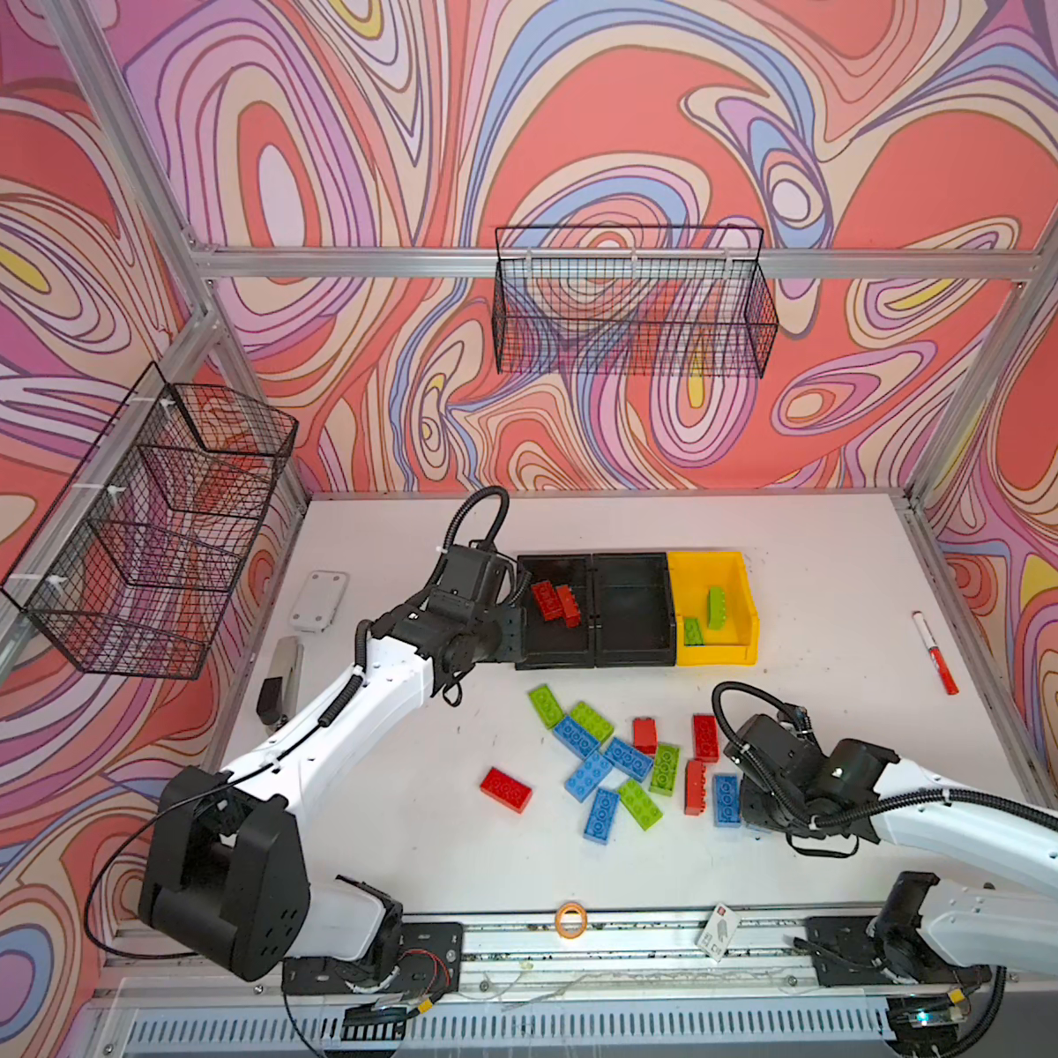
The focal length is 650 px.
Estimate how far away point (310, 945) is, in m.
0.538
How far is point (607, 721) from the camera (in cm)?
93.6
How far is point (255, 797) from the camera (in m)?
0.433
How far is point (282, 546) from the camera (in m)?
1.217
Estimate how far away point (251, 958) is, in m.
0.417
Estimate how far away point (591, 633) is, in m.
0.963
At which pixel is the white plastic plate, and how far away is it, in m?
(322, 594), 1.073 m
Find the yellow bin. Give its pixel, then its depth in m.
(692, 576), 1.078 m
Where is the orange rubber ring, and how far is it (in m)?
(570, 906), 0.771 m
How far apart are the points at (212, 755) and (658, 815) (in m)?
0.658
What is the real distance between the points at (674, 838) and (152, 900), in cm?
59.1
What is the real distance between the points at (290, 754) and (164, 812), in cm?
8.0
